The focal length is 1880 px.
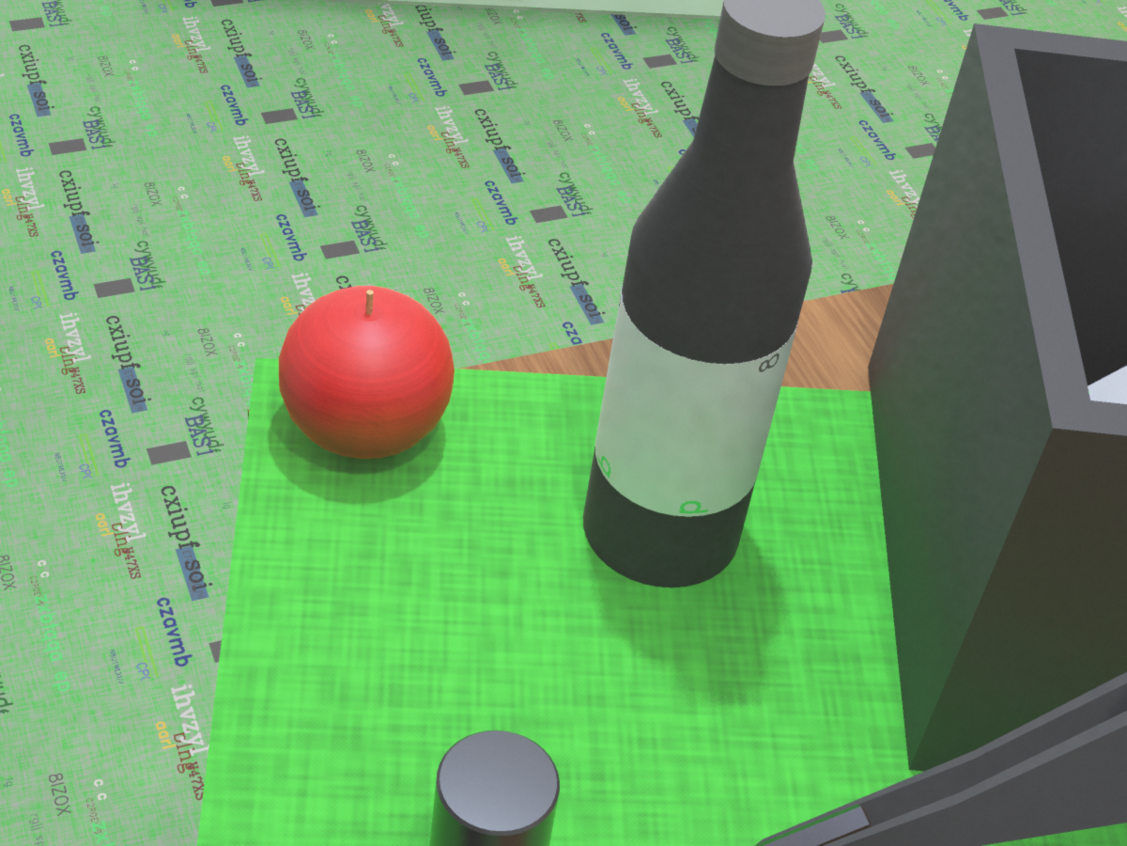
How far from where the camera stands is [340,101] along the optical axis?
7.837 feet

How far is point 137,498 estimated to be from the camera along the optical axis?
1898 mm

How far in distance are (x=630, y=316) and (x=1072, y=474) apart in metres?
0.156

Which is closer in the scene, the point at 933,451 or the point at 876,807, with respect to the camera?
the point at 876,807

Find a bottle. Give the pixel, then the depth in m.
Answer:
(708, 313), 0.596 m

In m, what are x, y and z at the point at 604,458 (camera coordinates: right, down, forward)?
(0.015, 0.013, 0.670)

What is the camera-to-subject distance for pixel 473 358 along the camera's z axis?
2.090m

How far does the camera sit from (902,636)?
2.224ft

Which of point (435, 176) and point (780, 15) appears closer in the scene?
point (780, 15)

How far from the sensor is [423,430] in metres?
0.700

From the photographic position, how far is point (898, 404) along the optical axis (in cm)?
72.3

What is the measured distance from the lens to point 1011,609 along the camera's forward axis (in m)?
0.584

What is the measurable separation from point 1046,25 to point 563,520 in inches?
85.78

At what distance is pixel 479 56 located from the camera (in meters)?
2.488

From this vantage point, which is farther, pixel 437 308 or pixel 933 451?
pixel 437 308

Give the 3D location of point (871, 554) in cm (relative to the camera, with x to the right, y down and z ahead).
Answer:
(11.7, 5.0, 71.5)

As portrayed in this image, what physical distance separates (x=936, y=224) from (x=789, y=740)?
19.6cm

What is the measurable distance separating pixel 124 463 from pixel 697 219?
1.434 meters
